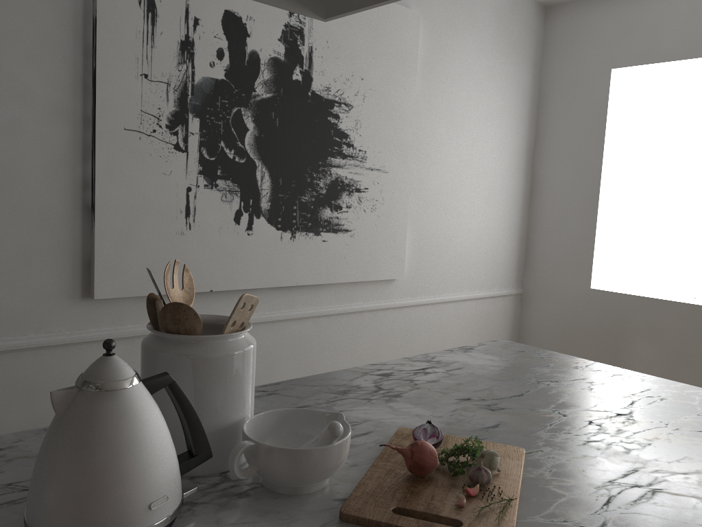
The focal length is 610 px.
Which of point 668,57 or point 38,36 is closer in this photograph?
point 38,36

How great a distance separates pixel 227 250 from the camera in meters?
2.42

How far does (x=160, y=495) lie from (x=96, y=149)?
1.63m

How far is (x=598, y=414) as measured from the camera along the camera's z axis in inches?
49.5

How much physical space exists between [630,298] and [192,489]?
316cm

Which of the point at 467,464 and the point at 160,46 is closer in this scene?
the point at 467,464

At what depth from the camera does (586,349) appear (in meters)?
3.61

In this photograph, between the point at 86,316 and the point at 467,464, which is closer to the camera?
the point at 467,464

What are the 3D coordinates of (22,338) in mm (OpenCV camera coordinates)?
(-1080, 247, 1996)

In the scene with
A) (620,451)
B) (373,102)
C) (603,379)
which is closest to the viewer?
(620,451)

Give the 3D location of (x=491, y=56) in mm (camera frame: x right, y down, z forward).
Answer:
(799, -1172, 3449)

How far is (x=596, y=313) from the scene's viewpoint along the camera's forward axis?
3564 millimetres

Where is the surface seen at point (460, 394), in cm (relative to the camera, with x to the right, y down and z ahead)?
(24, 29, 134)

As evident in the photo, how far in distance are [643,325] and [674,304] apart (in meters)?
0.21

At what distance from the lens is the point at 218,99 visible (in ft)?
7.61

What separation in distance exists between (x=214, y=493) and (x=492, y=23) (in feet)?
10.6

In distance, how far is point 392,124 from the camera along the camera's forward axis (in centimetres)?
294

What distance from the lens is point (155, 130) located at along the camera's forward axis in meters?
2.17

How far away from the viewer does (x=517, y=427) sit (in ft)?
3.78

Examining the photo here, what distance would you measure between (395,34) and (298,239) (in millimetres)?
1104

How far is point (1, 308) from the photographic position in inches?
76.8

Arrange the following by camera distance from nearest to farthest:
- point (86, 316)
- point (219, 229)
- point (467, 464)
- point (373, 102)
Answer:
1. point (467, 464)
2. point (86, 316)
3. point (219, 229)
4. point (373, 102)

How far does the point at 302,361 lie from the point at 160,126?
122 cm
